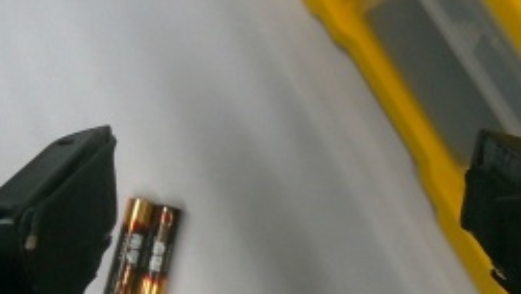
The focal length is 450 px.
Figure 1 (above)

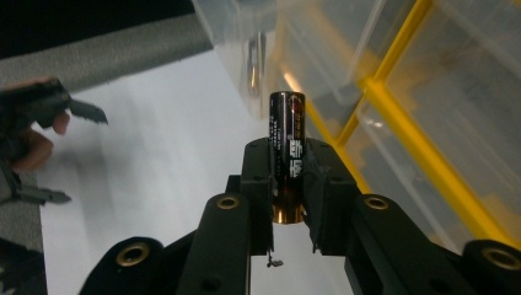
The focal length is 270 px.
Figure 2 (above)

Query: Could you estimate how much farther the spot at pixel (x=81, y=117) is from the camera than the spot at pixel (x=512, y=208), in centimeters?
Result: Approximately 18.0 cm.
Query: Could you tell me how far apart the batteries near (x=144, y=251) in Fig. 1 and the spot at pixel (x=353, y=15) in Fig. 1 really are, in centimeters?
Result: It's about 16.8 cm.
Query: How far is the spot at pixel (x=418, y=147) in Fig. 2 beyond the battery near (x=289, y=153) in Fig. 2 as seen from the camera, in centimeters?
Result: It's 7.2 cm farther away.
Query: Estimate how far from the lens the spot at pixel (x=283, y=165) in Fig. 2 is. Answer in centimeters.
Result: Looks like 8.9 cm.
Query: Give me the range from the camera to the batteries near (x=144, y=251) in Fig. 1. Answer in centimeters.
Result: Roughly 22.1 cm from the viewpoint.
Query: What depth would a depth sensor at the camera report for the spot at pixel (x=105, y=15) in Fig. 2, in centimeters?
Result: Estimated at 110.7 cm.
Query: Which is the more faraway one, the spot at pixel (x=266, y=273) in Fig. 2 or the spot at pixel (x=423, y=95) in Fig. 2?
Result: Farther: the spot at pixel (x=266, y=273) in Fig. 2
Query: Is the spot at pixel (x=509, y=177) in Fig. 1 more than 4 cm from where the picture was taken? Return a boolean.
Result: true
